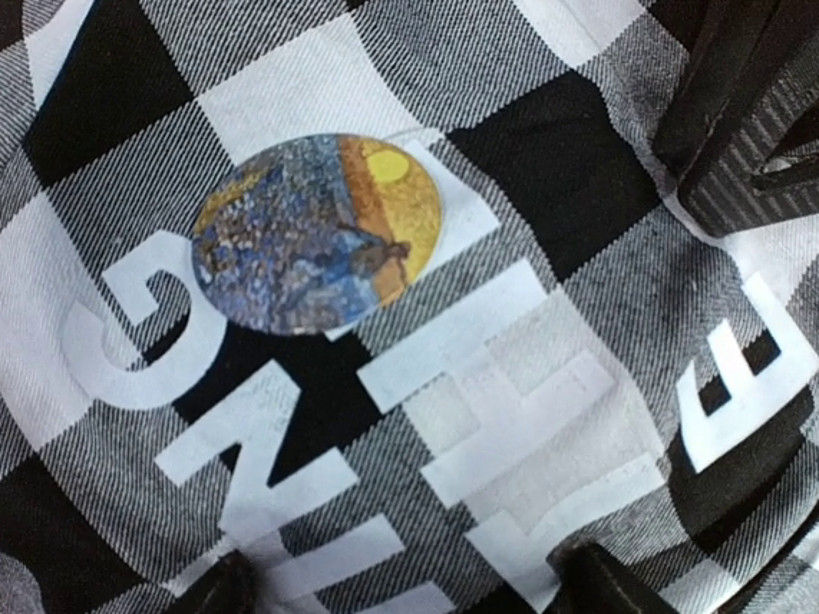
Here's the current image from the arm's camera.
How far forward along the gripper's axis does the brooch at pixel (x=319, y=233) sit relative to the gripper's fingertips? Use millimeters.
26 millimeters
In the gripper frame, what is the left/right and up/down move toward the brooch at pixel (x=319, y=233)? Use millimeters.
left 18 millimeters and up 65 millimeters
